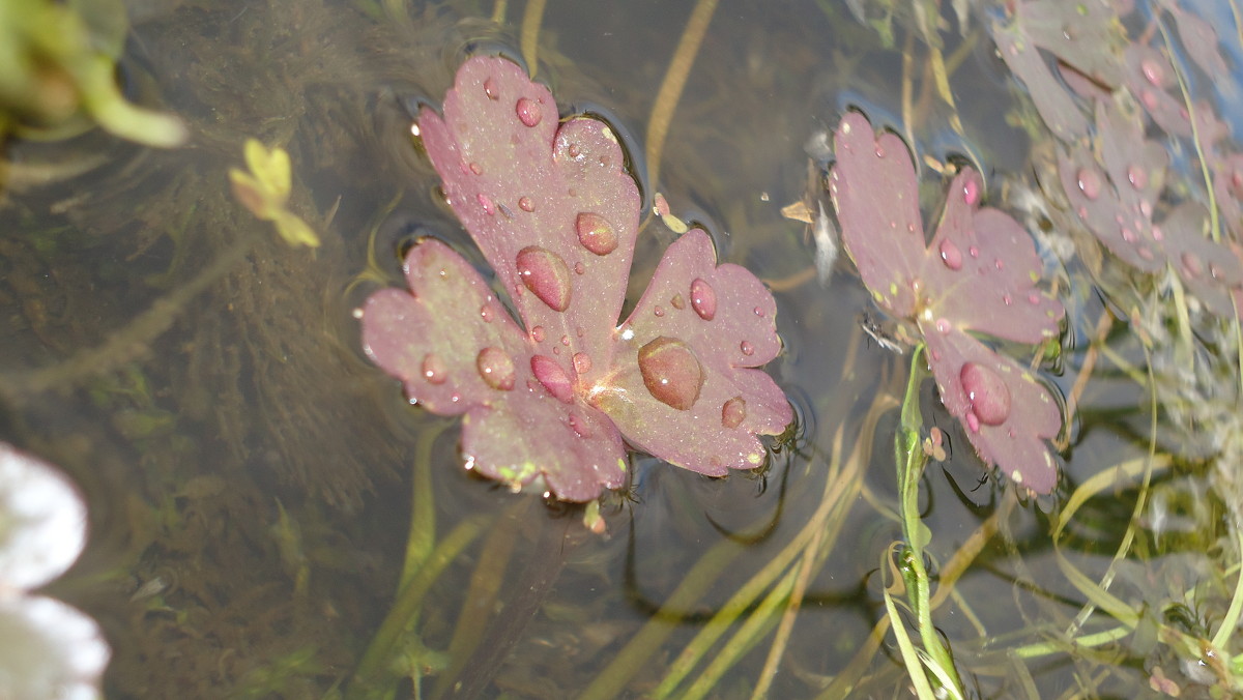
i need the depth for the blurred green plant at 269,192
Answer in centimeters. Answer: 7.5 centimeters, roughly.
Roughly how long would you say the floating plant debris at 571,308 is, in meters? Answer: Roughly 0.032 meters.
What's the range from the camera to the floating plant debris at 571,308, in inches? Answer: Estimated at 3.1 inches.
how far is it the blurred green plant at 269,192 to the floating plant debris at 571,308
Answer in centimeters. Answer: 2.2 centimeters or so.
